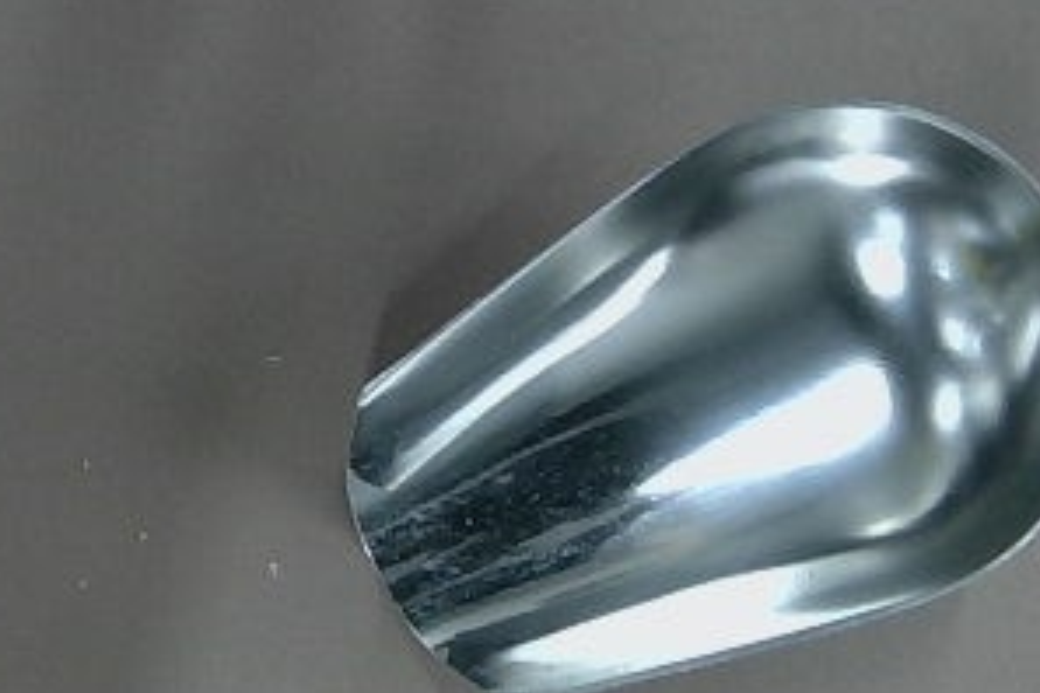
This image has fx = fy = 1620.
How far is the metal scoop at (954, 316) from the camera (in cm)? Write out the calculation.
Actual size ≈ 8.7 cm
Edges: (897, 107), (1018, 545)
Apparent size = √((1018 - 897)² + (545 - 107)²) = 454 px
Depth = focal length · actual size / apparent size = 1620 · 8.7 / 454 = 31.0 cm
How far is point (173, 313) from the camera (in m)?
0.336
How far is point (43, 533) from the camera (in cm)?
33.2
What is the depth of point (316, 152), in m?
0.341
